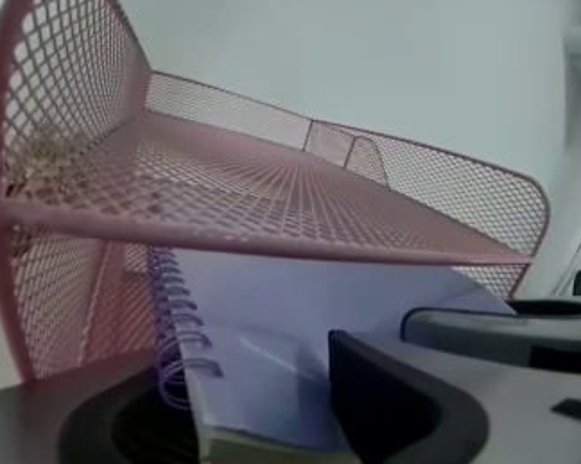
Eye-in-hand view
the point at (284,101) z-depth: 518mm.
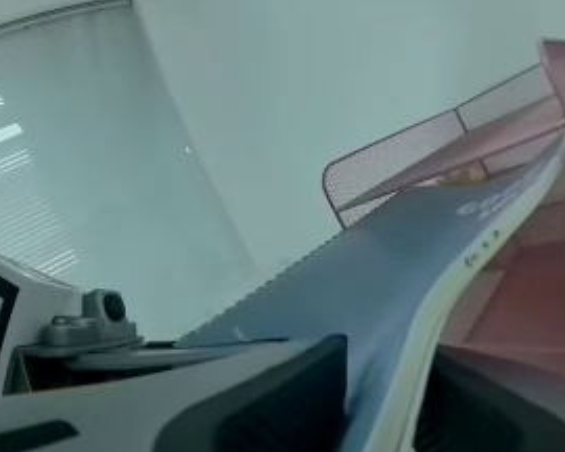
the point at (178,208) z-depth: 1459mm.
